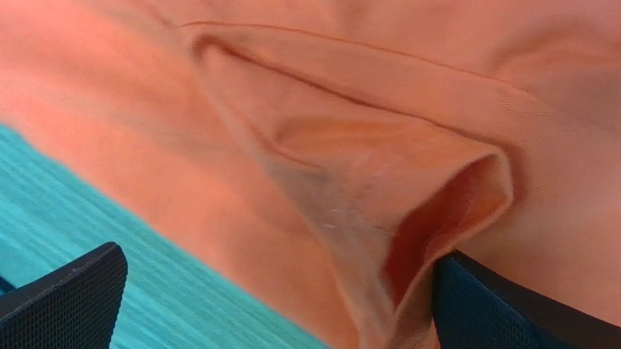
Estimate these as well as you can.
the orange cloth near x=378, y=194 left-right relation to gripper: right
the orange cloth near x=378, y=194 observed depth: 15.0cm
